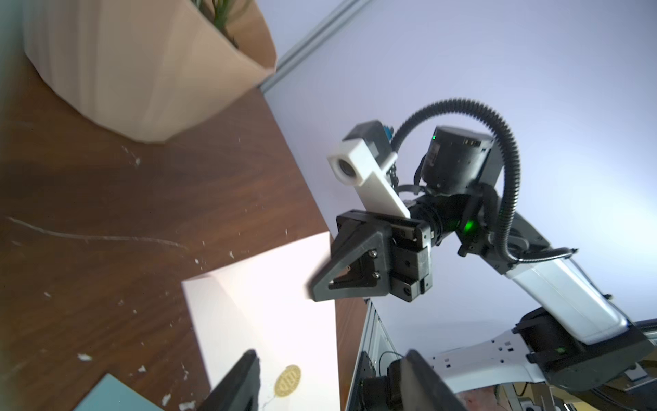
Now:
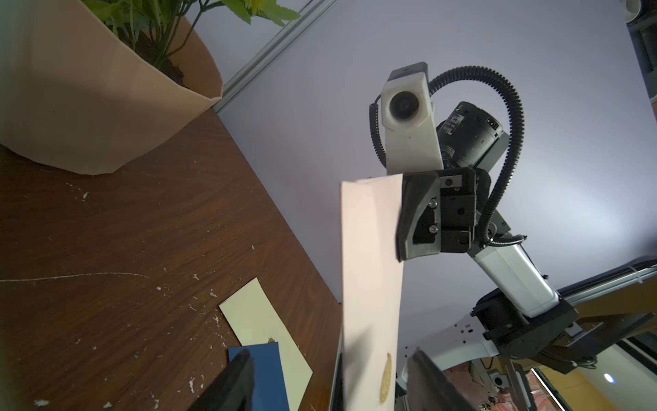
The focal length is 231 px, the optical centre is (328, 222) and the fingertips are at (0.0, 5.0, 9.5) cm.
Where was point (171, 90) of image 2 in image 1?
[228, 57]
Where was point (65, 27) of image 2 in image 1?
out of view
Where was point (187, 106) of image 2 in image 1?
[240, 76]
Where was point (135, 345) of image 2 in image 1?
[171, 313]
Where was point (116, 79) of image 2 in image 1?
[175, 44]
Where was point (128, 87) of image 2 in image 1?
[187, 52]
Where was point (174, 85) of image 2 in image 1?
[231, 52]
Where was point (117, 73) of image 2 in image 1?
[177, 38]
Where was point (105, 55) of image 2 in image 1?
[168, 16]
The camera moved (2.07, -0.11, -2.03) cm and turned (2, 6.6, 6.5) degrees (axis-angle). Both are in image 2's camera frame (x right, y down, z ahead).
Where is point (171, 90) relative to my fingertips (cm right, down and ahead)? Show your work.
Match in image 1: (228, 57)
Lens distortion: small, but non-square pixels can throw off triangulation
Depth by eye ≈ 21.2 cm
Right of the camera ≈ -14.5 cm
Down from the camera ≈ -11.4 cm
From the fingertips = (right, down, depth) - fingertips = (-14.5, -11.4, 21.2) - (0.0, 5.0, 9.5) = (-14.5, -16.4, 11.7) cm
Is that point where the fingertips would close? no
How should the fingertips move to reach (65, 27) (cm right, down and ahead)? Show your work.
Match in image 1: out of view, so can't triangulate
Depth by eye ≈ 16.2 cm
Right of the camera ≈ -18.4 cm
Down from the camera ≈ -12.9 cm
From the fingertips = (right, down, depth) - fingertips = (-18.4, -12.9, 16.2) - (0.0, 5.0, 9.5) = (-18.4, -17.9, 6.7) cm
Is that point where the fingertips would close? no
